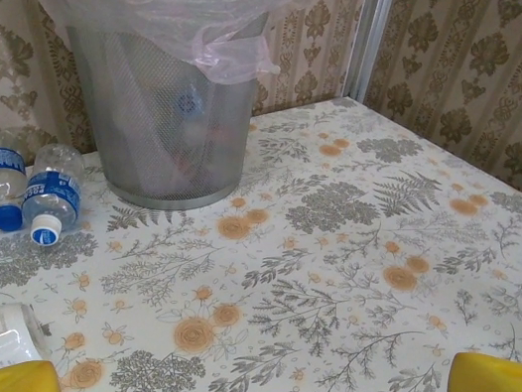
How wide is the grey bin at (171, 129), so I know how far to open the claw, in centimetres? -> 20.4 cm
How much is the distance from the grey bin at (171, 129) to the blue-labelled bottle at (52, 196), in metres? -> 0.160 m
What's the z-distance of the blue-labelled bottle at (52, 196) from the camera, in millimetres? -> 448 mm
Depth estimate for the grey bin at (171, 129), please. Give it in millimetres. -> 451 mm
